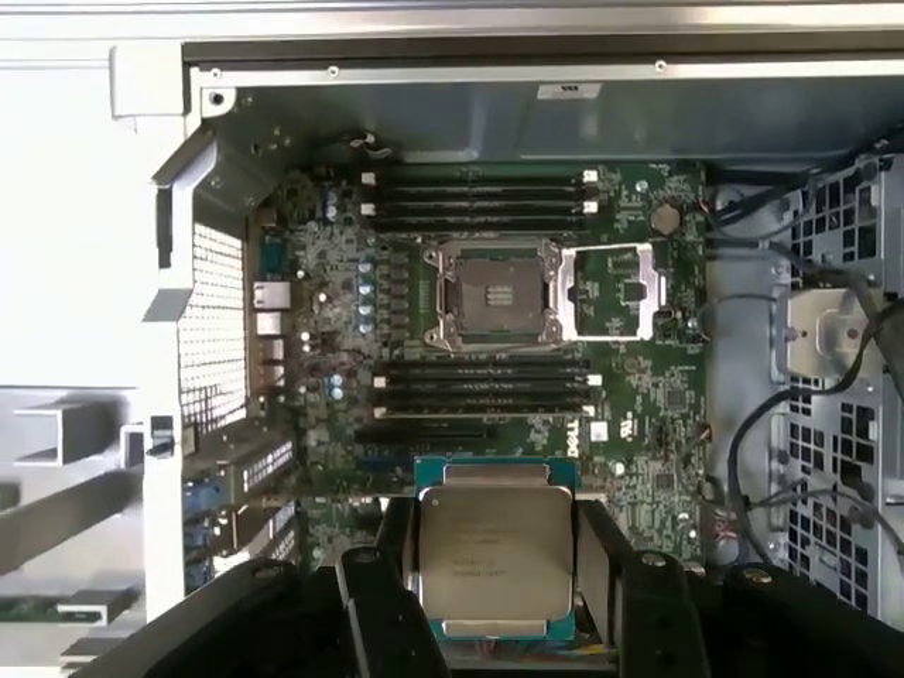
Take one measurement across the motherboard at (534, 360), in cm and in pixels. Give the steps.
True span ≈ 29.1 cm
Edges: (280, 364), (702, 359)
Span in pixels = sqrt((702 - 280)^2 + (364 - 359)^2) = 422 px
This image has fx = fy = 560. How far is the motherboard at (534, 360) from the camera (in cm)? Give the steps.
Distance from the camera = focal length * true span / span in pixels = 560 * 29.1 / 422 = 38.6 cm
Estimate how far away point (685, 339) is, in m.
0.39
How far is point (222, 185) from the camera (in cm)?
27.8
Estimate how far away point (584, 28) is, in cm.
23.1
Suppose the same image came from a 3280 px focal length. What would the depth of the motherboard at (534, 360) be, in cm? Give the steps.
Distance from the camera = focal length * true span / span in pixels = 3280 * 29.1 / 422 = 226.2 cm
